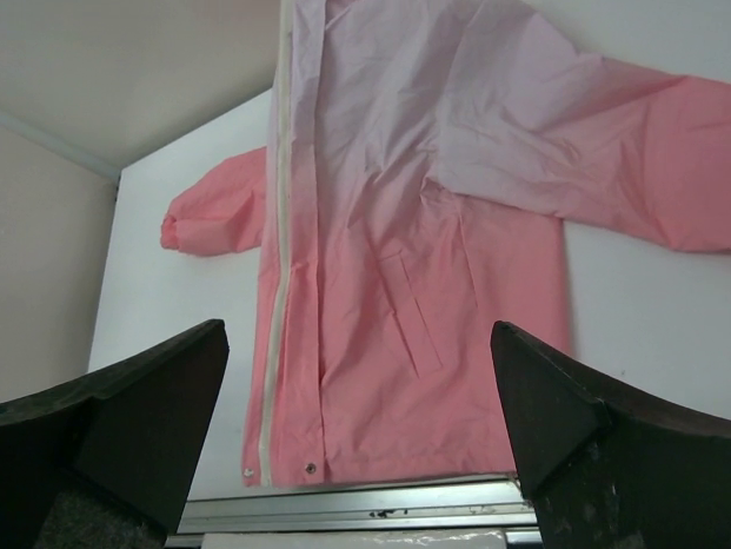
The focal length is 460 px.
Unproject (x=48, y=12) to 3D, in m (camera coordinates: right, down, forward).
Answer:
(-0.497, -0.411, 0.726)

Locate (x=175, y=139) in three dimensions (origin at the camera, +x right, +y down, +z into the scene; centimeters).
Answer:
(-41.7, -29.7, 101.8)

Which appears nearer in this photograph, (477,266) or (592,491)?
(592,491)

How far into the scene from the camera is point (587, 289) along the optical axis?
48.0cm

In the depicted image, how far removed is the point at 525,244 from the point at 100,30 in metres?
0.758

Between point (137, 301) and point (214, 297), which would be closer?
point (214, 297)

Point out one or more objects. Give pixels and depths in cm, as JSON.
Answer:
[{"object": "jacket", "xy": [436, 229], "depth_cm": 57.6}]

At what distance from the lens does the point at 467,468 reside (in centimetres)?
46.0

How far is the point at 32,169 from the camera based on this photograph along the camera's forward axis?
37.38 inches

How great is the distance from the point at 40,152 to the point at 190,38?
0.449 meters

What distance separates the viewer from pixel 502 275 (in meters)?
0.523

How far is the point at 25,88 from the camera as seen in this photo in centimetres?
85.7

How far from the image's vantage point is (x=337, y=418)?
529mm

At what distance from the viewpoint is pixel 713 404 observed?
397 mm

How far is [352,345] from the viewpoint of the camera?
1.805 feet

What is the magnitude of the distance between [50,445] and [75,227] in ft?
3.608

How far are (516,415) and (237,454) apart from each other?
1.968ft

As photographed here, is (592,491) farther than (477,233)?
No
